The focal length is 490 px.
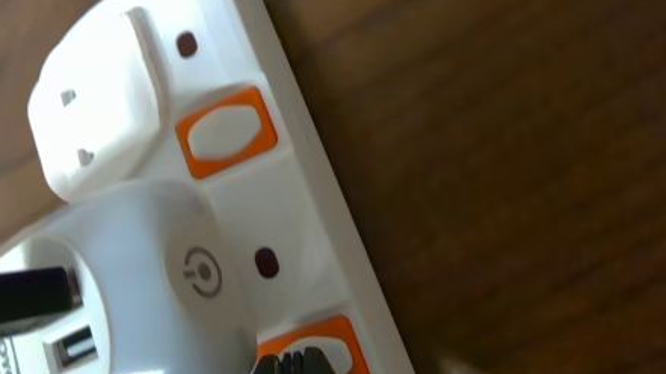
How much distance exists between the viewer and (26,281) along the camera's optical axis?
0.072 metres

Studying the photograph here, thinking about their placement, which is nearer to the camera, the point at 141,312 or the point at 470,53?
the point at 141,312

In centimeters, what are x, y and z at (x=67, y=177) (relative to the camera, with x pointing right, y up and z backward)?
(-7.0, 0.3, -12.3)

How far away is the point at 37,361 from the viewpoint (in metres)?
0.084

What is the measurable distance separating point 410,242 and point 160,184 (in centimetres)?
5.7

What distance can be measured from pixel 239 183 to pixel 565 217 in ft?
0.219

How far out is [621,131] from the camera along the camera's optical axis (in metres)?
0.099

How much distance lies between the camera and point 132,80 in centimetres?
11.2

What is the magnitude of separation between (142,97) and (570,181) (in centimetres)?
9.3

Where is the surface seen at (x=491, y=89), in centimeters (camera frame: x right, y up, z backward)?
(3.3, 2.0, -10.8)

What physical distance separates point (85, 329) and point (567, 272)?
0.091 m

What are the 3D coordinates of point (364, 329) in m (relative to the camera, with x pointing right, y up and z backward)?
(0.006, -0.030, -0.101)

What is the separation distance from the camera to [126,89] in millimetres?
113

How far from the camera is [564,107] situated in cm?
10.2

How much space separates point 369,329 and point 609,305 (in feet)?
0.149

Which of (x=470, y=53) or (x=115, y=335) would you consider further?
(x=470, y=53)

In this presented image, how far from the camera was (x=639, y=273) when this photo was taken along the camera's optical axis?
0.317 feet

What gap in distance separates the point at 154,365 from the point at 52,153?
3.04 inches

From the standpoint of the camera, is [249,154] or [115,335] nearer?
[115,335]

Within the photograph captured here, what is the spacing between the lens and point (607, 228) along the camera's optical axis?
99 mm

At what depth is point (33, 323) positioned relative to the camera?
75 millimetres
